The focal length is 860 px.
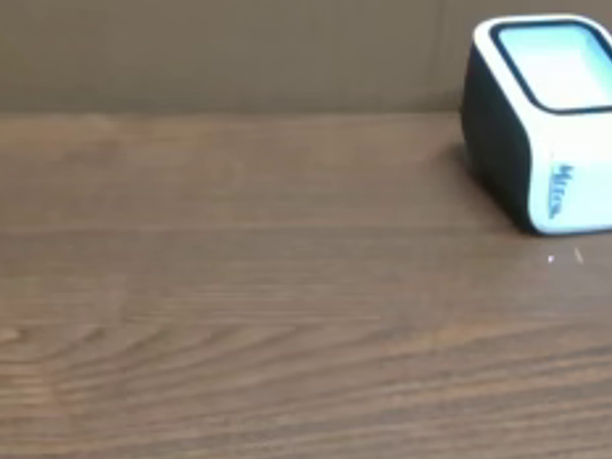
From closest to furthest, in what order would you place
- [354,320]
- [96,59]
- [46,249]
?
[354,320] < [46,249] < [96,59]

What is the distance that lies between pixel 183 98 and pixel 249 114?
0.169 ft

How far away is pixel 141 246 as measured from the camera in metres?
0.46

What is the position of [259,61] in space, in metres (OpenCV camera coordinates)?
(-0.035, -0.121, 0.620)

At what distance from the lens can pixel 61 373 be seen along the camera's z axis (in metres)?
0.37

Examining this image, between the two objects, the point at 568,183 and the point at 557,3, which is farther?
the point at 557,3

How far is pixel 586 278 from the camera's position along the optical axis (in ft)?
1.51

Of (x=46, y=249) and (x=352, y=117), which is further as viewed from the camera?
(x=352, y=117)

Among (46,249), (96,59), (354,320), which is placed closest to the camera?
(354,320)

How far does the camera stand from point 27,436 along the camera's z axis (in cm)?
33.5

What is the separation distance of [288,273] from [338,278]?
26mm

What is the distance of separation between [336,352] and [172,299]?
0.09 metres

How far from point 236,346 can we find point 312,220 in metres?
0.12

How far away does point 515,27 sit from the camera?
0.53 metres

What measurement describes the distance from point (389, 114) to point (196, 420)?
34.0 centimetres

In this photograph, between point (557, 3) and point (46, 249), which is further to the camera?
point (557, 3)

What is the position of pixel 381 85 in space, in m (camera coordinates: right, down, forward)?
(0.053, -0.106, 0.637)

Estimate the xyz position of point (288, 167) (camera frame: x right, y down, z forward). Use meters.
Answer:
(-0.013, -0.040, 0.553)

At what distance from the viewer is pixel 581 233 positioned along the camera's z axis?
50.0cm

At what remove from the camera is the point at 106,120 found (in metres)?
0.61

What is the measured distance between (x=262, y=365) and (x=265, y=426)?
0.04 metres

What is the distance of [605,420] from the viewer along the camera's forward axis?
1.202 feet

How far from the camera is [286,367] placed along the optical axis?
0.38 meters
